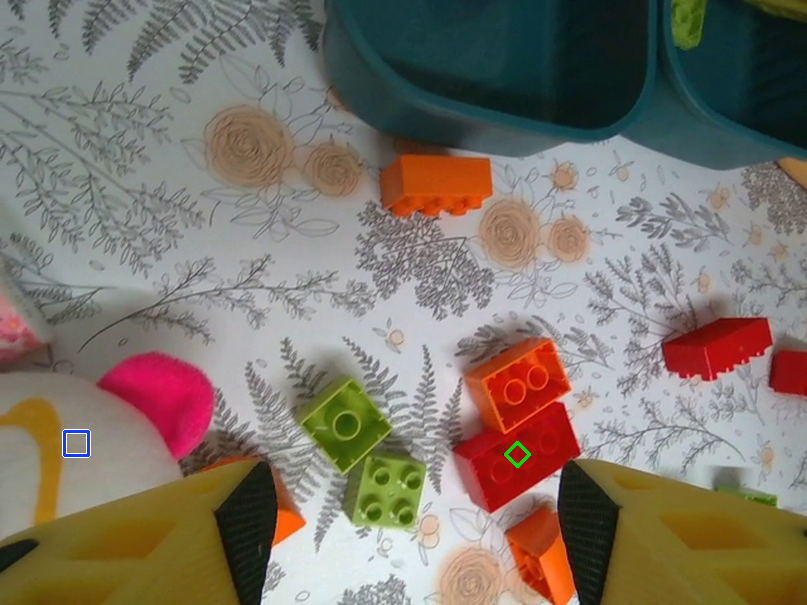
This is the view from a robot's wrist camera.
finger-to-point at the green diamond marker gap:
6.9 in
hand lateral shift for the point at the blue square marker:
4.0 in to the left
